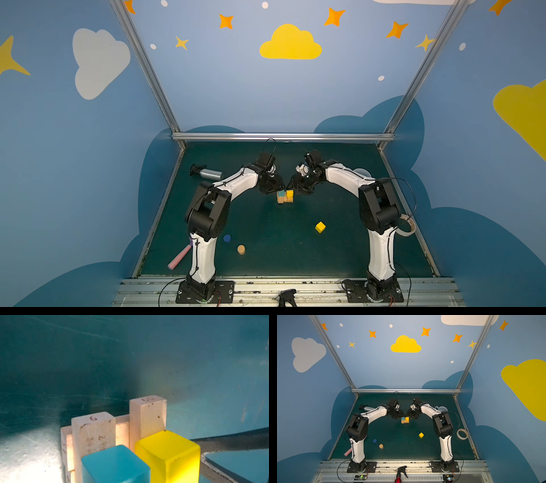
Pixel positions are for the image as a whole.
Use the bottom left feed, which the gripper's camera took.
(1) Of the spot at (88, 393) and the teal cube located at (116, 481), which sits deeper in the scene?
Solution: That would be the spot at (88, 393).
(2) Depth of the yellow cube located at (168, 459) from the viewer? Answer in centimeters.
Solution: 11.1 cm or so.
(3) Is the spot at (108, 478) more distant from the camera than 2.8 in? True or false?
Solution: True.
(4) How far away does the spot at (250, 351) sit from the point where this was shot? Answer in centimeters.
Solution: The spot at (250, 351) sits about 25.4 cm away.
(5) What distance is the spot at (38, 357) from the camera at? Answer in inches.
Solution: About 4.1 in from the camera.
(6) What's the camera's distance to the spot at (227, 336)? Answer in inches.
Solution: The spot at (227, 336) sits about 8.5 in away.
